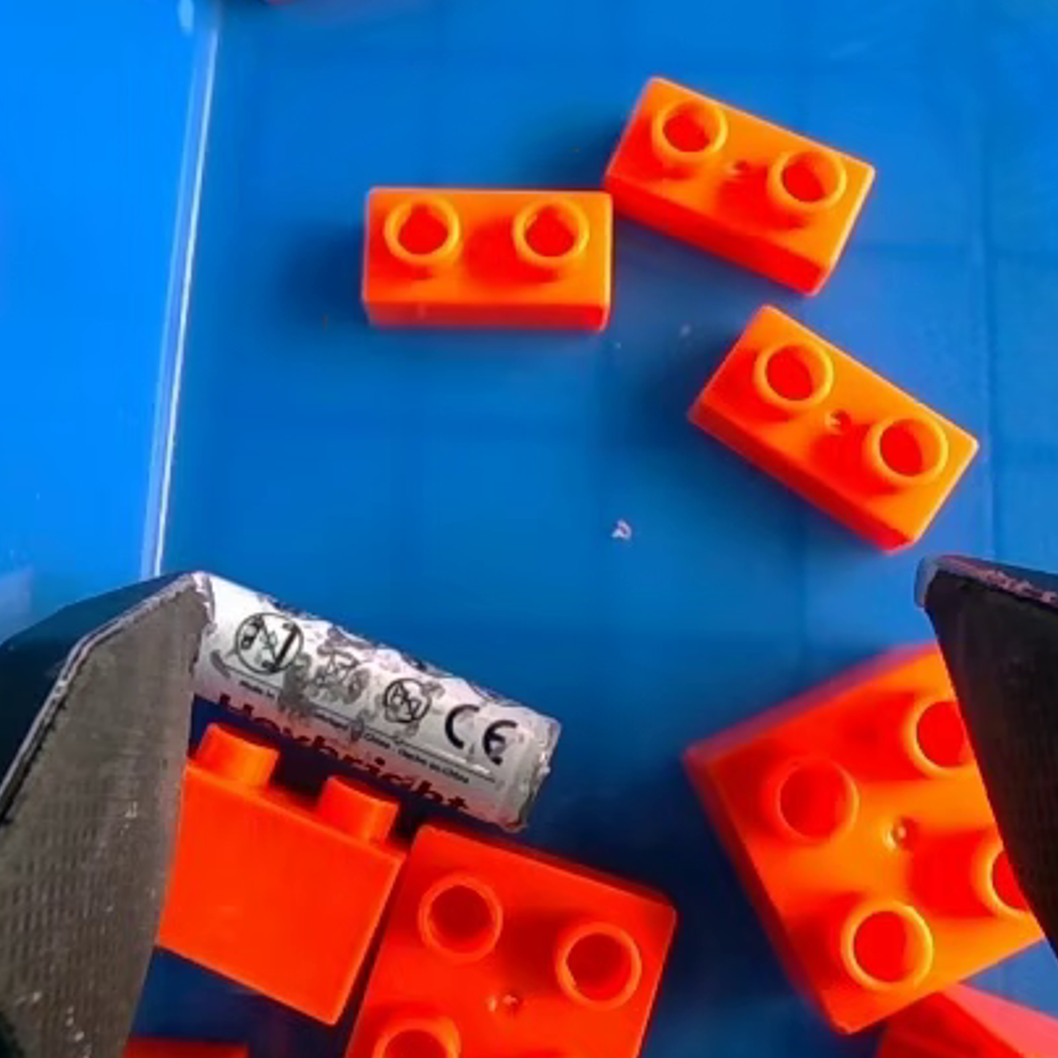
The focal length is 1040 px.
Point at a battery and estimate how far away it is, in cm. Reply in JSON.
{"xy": [378, 692], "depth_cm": 11.3}
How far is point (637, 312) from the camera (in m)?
0.130
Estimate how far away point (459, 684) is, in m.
0.116
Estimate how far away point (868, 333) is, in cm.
13.0
